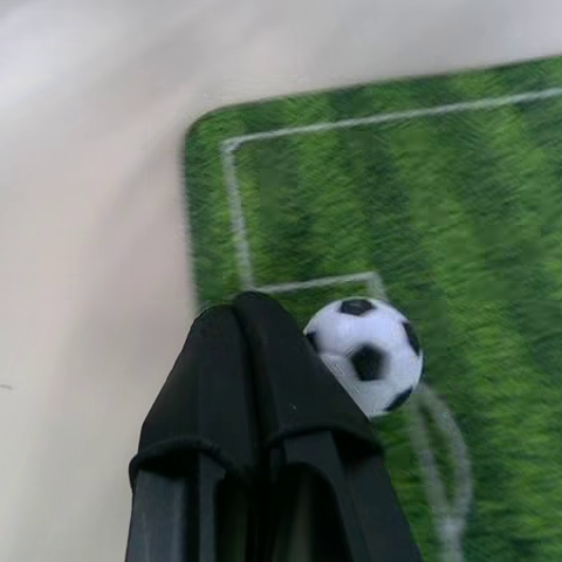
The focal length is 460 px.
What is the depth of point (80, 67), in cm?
14.4
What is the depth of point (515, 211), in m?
0.107
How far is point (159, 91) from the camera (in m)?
0.132
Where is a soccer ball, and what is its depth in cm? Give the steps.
Pixel: (364, 338)
Endpoints: (335, 301), (408, 396)
Size in pixels = sqrt((408 - 335)^2 + (396 - 301)^2) = 120 px
Physical size ≈ 2.1 cm
Depth = focal length * physical size / size in pixels = 460 * 2.1 / 120 = 8.1 cm
